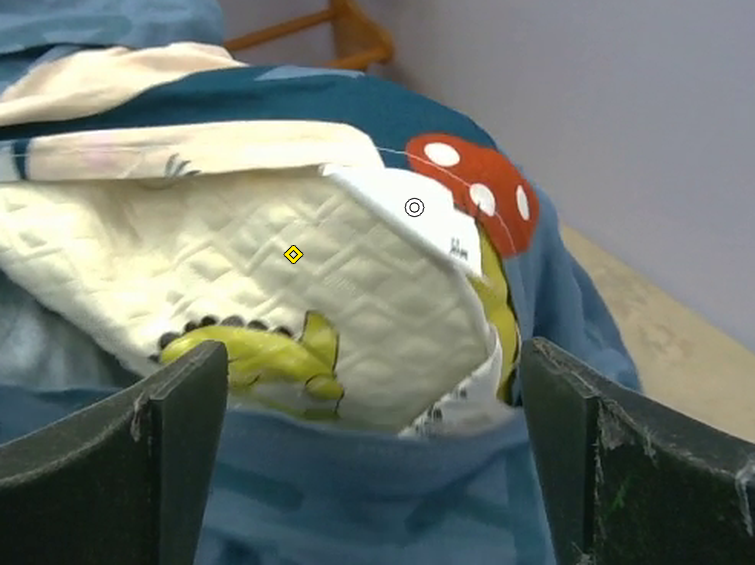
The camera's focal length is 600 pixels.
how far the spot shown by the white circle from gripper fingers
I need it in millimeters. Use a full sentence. Measured at the fingertips, my distance to the spot shown by the white circle is 39mm.
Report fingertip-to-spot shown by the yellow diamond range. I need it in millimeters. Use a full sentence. Distance from the claw tips to the spot shown by the yellow diamond is estimated at 38mm.
